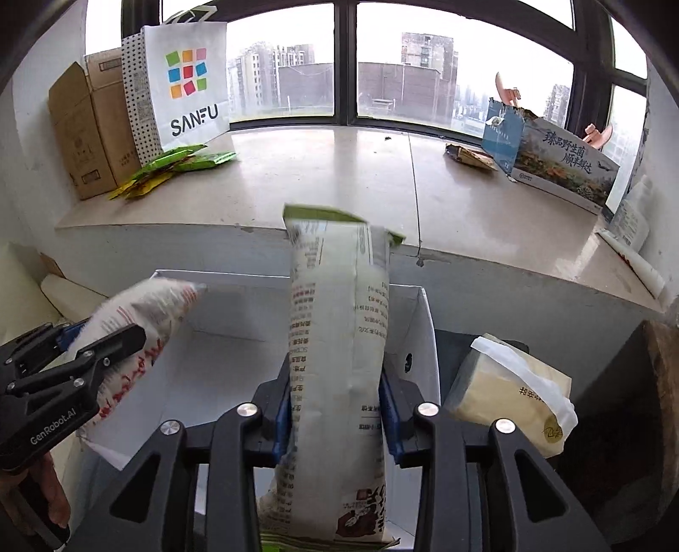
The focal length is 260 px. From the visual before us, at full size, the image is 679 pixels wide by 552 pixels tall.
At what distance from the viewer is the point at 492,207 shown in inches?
12.41

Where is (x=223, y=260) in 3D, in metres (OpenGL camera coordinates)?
(-0.146, 0.042, -0.318)

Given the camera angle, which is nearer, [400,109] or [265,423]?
[265,423]

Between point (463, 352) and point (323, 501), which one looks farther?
point (463, 352)

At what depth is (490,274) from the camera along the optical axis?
0.24m

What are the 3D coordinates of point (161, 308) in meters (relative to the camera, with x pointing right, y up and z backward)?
(-0.130, -0.011, -0.165)

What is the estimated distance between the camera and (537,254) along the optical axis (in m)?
0.25

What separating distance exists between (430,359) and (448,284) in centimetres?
11.8

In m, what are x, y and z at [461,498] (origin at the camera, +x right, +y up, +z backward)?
(0.029, -0.047, -0.040)

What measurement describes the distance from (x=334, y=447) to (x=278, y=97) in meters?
0.86

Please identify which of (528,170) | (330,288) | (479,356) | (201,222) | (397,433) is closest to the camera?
(397,433)

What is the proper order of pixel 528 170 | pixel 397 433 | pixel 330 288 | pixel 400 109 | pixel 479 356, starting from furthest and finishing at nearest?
pixel 400 109
pixel 528 170
pixel 479 356
pixel 330 288
pixel 397 433

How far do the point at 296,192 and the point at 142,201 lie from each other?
0.989ft

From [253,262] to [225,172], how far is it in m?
0.22

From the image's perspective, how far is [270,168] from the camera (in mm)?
396

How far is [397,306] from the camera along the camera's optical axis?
239 millimetres

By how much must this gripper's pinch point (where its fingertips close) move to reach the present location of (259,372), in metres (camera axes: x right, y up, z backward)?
(-0.090, -0.056, -0.159)

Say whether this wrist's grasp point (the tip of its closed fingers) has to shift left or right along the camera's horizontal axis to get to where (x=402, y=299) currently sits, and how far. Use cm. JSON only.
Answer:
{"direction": "right", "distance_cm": 6.0}

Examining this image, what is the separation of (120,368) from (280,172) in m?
0.36

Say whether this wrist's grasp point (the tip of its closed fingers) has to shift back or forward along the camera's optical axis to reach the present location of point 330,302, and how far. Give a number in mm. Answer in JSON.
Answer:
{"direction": "back", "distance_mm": 36}

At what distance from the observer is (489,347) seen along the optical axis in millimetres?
186

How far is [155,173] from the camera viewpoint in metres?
0.39

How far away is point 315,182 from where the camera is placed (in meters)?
0.35

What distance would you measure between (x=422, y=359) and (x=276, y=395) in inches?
6.03

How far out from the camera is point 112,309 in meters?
0.13

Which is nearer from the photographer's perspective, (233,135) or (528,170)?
(528,170)

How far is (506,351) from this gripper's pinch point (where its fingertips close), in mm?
148
